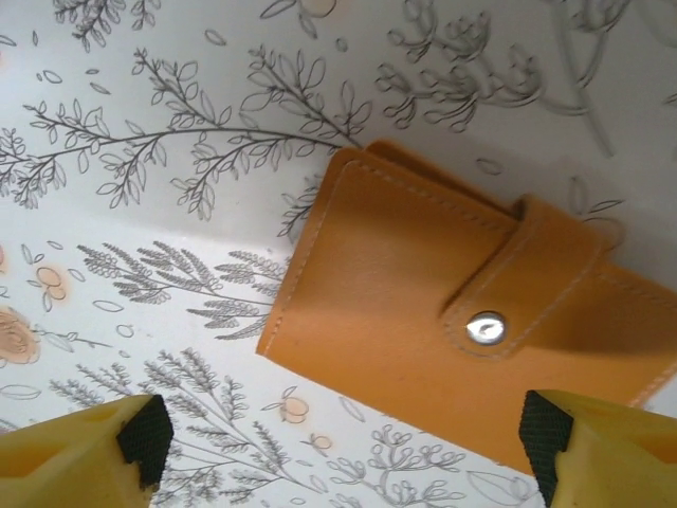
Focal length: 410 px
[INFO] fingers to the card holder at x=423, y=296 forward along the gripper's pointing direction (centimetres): 2.5
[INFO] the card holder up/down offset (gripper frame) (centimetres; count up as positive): +1.5
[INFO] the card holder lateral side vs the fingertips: right
